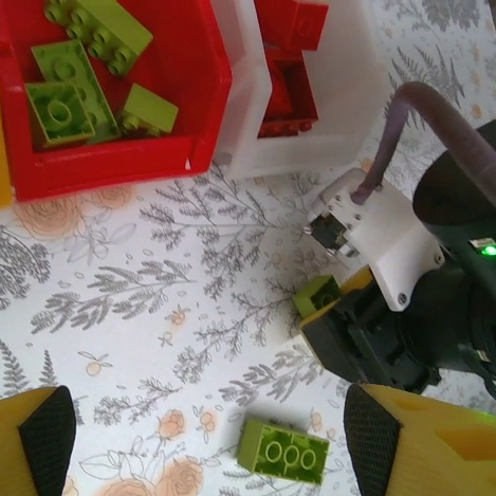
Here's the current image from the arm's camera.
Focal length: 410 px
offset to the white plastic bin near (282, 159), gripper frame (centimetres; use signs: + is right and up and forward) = 5.5, 0.6, 22.1
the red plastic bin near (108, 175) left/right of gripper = left
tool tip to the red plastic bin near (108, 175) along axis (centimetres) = 16.2
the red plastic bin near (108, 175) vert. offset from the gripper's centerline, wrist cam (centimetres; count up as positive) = 1.0
